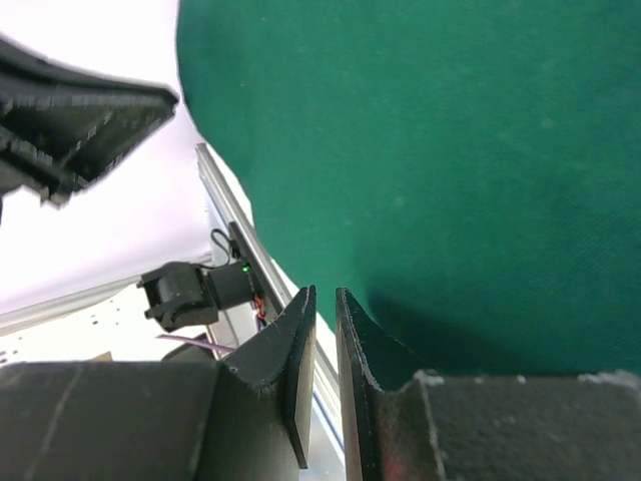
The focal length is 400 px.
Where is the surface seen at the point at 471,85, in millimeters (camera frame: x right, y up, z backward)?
(33, 37, -91)

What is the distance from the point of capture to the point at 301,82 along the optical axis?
15.5cm

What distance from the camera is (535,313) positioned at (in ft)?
0.301

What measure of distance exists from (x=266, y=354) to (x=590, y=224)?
70 millimetres

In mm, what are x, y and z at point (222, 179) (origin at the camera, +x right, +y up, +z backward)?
(-169, 107, -631)

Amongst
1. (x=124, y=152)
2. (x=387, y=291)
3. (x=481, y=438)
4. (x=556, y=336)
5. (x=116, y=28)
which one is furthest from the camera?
(x=116, y=28)

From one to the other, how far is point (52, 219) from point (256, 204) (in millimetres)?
619

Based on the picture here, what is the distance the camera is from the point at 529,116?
0.266 ft

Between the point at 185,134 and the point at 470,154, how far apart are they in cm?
68.6

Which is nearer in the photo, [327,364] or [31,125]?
[31,125]

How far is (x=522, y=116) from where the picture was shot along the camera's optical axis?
3.24 inches

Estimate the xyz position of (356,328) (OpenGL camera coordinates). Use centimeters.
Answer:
(0.7, -2.1, -10.1)

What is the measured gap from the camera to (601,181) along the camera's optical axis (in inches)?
2.88

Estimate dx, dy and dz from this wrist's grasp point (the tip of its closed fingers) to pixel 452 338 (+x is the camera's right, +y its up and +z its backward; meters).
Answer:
(0.038, -0.010, 0.031)

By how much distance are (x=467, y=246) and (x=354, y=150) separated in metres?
0.054

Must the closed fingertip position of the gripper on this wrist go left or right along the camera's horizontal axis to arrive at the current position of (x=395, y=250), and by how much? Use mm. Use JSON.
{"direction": "right", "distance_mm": 24}

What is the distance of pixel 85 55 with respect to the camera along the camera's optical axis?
53.6 cm

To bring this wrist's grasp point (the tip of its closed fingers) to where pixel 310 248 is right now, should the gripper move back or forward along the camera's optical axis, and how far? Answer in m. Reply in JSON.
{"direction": "forward", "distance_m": 0.039}

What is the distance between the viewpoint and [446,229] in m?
0.109

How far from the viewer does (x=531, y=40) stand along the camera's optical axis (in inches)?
3.06

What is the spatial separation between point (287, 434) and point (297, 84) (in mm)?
129

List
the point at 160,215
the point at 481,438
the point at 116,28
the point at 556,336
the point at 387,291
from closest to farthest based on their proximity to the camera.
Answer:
the point at 481,438 → the point at 556,336 → the point at 387,291 → the point at 116,28 → the point at 160,215

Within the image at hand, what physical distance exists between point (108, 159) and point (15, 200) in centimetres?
50.0

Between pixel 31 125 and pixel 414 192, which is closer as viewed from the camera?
pixel 414 192

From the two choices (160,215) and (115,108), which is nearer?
(115,108)

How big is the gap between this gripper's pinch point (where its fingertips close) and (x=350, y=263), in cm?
1.8

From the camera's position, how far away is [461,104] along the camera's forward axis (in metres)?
0.094
